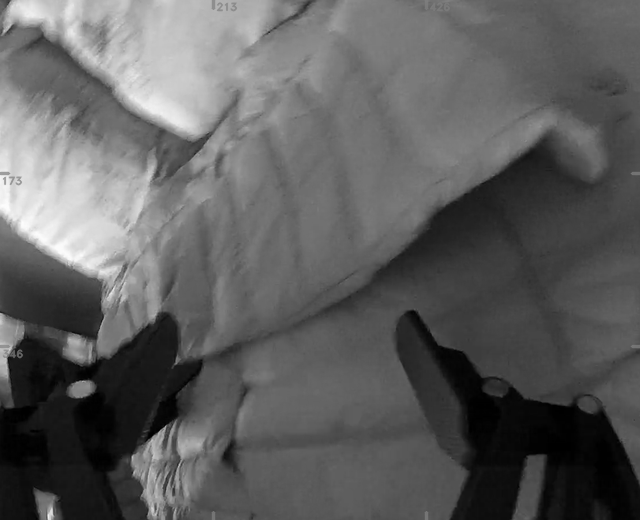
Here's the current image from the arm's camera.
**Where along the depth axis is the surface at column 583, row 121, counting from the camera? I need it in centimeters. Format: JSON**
{"estimate_cm": 9.4}

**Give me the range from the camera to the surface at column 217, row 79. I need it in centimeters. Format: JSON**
{"estimate_cm": 30.5}

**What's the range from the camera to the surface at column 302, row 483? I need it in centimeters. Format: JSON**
{"estimate_cm": 15.7}

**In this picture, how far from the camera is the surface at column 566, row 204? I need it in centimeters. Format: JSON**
{"estimate_cm": 10.6}

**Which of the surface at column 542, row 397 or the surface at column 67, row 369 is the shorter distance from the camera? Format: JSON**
{"estimate": "surface at column 542, row 397"}

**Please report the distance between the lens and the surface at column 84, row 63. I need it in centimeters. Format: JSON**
{"estimate_cm": 30.0}

